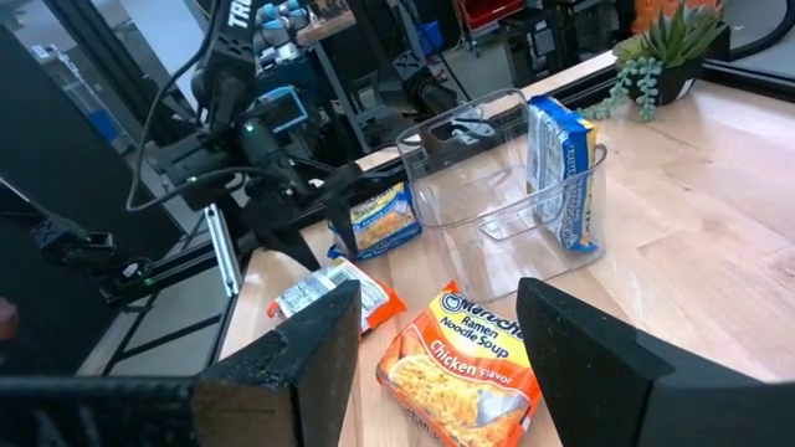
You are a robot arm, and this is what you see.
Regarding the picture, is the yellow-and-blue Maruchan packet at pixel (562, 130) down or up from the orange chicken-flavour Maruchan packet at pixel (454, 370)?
Up
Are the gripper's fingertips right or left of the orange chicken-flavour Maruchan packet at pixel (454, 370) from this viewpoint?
Left
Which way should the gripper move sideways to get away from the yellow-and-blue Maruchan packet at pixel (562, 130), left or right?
Left
